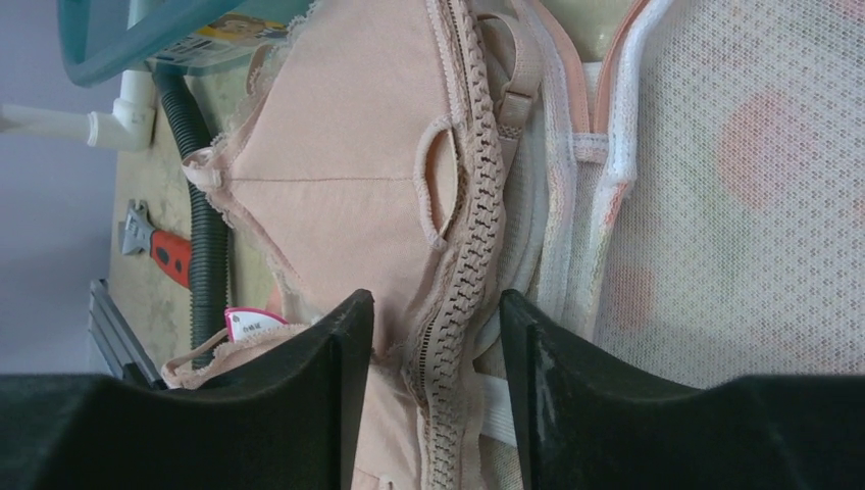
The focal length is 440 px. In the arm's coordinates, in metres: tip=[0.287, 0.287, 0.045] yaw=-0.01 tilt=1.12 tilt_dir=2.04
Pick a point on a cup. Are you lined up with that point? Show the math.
Cup: at (338, 174)
Where the gripper would land if it went straight down: (436, 297)
Offset right in the picture ~ -0.033 m
Offset up in the picture ~ 0.044 m
Picture right, in the arm's axes = (cos(yaw), sin(yaw)) = (cos(-0.01), sin(-0.01)) = (1.000, -0.010)
Picture up, in the arm's axes = (-sin(yaw), cos(yaw)) = (0.010, 1.000)
Move = offset right * picture right + offset up * picture up = -0.033 * (1.000, -0.010) + 0.044 * (0.010, 1.000) = (-0.033, 0.044) m
Goal = tip + move = (0.287, 0.287) + (-0.033, 0.044) = (0.254, 0.331) m
Length of the move = sqrt((-0.033)**2 + 0.044**2) = 0.055 m
Lined up (within 0.02 m)? 0.055 >= 0.02, so no
